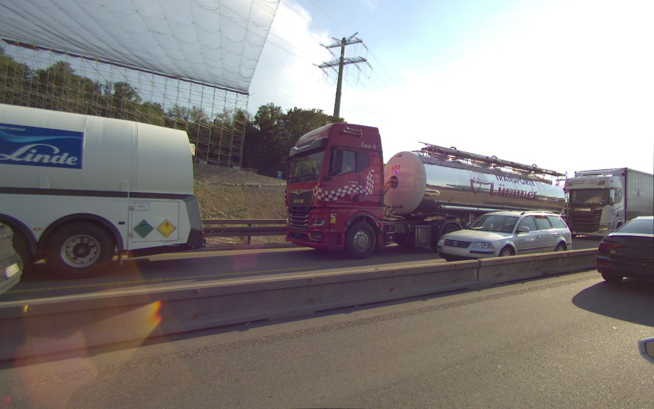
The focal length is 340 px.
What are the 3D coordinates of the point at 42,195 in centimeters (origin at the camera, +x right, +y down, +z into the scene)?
(-518, -20, 605)

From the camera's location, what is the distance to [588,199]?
1882 centimetres

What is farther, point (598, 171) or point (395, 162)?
point (598, 171)

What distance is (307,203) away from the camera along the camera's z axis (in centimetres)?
925

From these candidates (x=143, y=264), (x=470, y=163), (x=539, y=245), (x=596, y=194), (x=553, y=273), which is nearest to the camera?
(x=143, y=264)

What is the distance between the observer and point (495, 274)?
6922mm

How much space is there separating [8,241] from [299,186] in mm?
6608

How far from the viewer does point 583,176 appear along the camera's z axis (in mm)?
19215

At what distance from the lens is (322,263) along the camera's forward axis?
8.31 metres

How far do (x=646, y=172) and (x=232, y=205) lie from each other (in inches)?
2249

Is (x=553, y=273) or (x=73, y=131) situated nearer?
(x=73, y=131)

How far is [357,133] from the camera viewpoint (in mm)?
9658

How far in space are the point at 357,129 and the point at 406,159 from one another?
2.69 meters

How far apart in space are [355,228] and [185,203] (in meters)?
4.53

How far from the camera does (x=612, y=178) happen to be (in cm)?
1896

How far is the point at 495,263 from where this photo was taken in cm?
695

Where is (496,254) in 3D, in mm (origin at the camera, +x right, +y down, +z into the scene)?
(3466, 942, 6975)

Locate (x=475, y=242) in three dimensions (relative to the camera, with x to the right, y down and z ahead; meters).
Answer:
(3.61, 0.86, 8.31)

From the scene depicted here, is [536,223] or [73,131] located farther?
[536,223]

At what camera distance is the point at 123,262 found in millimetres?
6966

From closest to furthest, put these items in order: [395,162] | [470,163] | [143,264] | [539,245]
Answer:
[143,264] → [539,245] → [395,162] → [470,163]

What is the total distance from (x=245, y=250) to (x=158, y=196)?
3.41 m

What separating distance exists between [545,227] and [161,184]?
9896 millimetres
